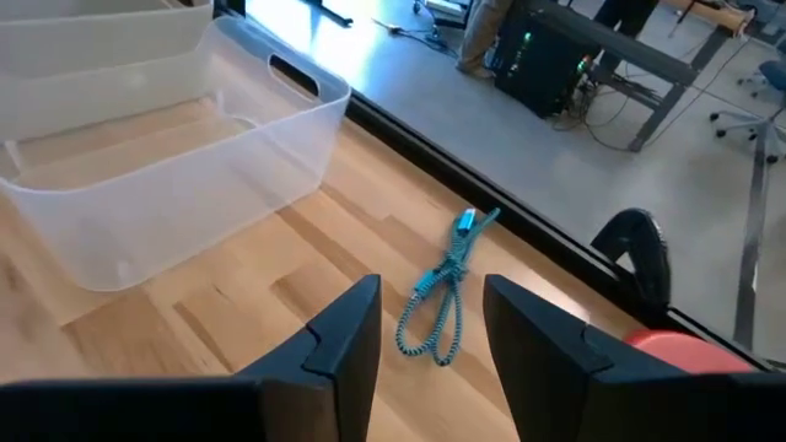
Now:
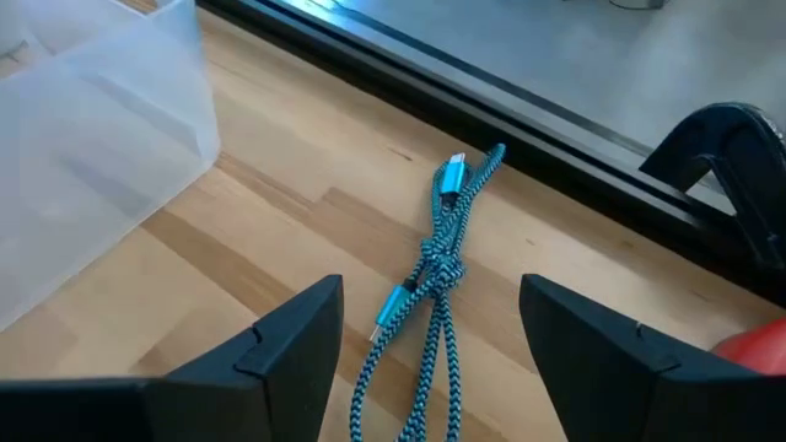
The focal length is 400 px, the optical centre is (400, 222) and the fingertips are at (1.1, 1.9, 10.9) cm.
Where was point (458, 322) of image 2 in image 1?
[462, 298]
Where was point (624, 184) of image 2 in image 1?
[576, 248]
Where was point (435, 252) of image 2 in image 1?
[453, 256]
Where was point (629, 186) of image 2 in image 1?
[579, 250]
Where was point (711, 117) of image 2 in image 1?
[627, 215]
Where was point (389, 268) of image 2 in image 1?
[421, 264]
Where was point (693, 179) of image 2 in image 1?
[618, 255]
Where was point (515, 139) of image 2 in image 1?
[507, 207]
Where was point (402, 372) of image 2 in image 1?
[425, 319]
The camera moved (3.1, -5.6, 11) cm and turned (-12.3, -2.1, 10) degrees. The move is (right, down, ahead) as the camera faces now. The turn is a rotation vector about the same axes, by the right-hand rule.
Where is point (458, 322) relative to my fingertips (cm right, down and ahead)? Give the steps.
Same point in image 1: (462, 298)
Lens distortion: small
With the camera's turn undone = (462, 298) rotated by (12.3, 2.1, -10) degrees = (481, 199)
Disparity in y = 199 − 322 = -123 px
Pixels from centre = 199 − 222 = -23 px
Depth = (focal length × move down − pixels from centre × move ahead) ÷ disparity = (400 × (-5.6) − (-23) × 11) ÷ (-123) = (-2240 − (-253)) ÷ (-123) = -1987 ÷ (-123) = 16.2 cm
Right of the camera = (x − centre x) × depth ÷ focal length = (458 − 400) × 16.2 ÷ 400 = 2.3 cm
Down from the camera = (y − centre y) × depth ÷ focal length = (322 − 222) × 16.2 ÷ 400 = 4.0 cm
Offset = (right, down, depth) − fingertips = (2.3, 4.0, 16.2) − (1.1, 1.9, 10.9) = (1.2, 2.1, 5.3) cm
Between the fingers? no
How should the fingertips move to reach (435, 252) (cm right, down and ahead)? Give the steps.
Same point in image 1: (453, 256)
Lens distortion: small
With the camera's turn undone = (453, 256) rotated by (12.3, 2.1, -10) degrees = (466, 159)
Disparity in y = 159 − 252 = -93 px
Pixels from centre = 159 − 222 = -63 px
Depth = (focal length × move down − pixels from centre × move ahead) ÷ disparity = (400 × (-5.6) − (-63) × 11) ÷ (-93) = (-2240 − (-693)) ÷ (-93) = -1547 ÷ (-93) = 16.6 cm
Right of the camera = (x − centre x) × depth ÷ focal length = (435 − 400) × 16.6 ÷ 400 = 1.5 cm
Down from the camera = (y − centre y) × depth ÷ focal length = (252 − 222) × 16.6 ÷ 400 = 1.2 cm
Offset = (right, down, depth) − fingertips = (1.5, 1.2, 16.6) − (1.1, 1.9, 10.9) = (0.4, -0.7, 5.7) cm
Between the fingers? no
